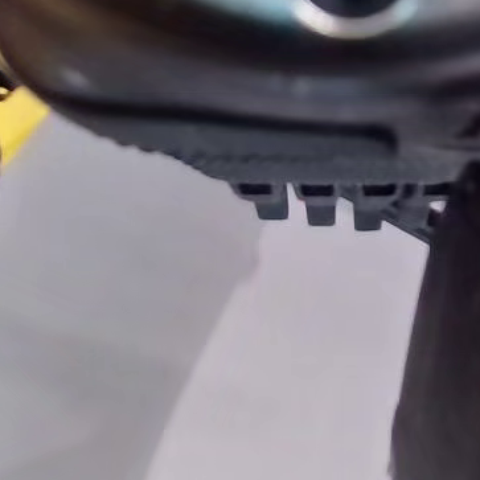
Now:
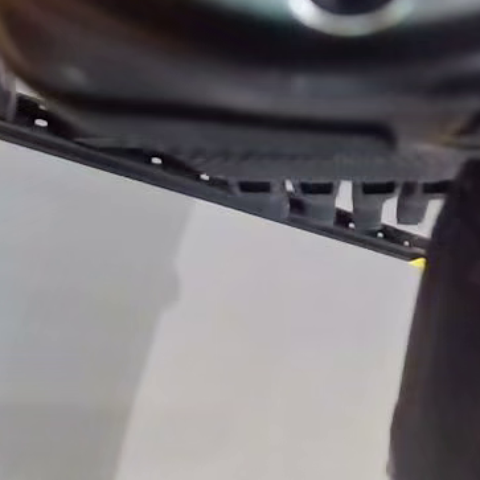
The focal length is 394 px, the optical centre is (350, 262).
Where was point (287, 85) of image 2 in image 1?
on the gripper
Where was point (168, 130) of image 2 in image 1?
on the gripper
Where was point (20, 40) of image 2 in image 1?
on the gripper
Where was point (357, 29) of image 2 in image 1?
moved
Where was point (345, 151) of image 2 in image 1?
on the gripper
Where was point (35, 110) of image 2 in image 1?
hidden
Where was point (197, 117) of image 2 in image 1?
on the gripper
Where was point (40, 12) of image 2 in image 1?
on the gripper
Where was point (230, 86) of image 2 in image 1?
on the gripper
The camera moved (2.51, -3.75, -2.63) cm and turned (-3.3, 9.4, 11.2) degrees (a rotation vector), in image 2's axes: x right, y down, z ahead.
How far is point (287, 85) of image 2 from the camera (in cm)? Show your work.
Same point in image 1: it moves with the camera, so can't triangulate
Depth by eye ≈ 5.3 cm
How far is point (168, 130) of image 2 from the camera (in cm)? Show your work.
Same point in image 1: it moves with the camera, so can't triangulate
Depth by eye ≈ 6.4 cm
